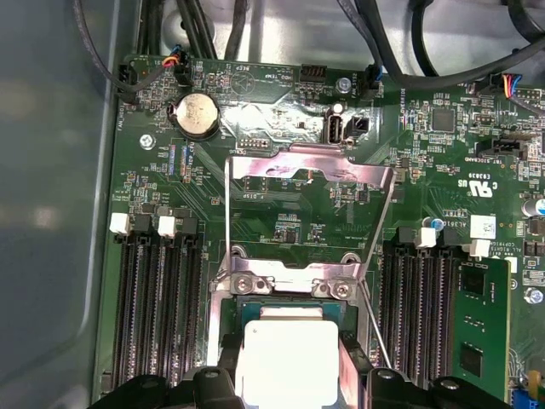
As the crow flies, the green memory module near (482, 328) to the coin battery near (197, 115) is 6.2 in.
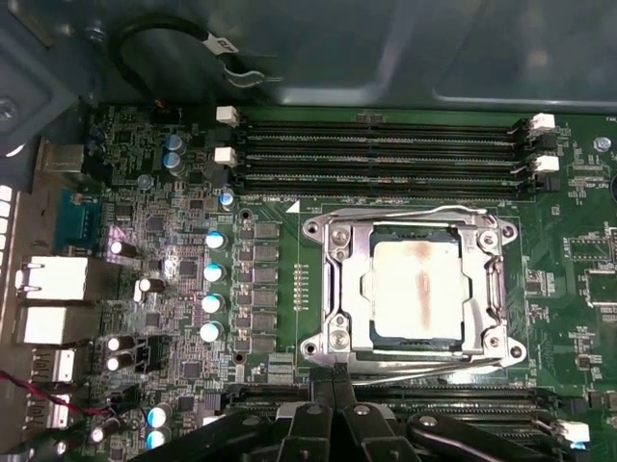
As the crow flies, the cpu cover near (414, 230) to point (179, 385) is 5.1 in.
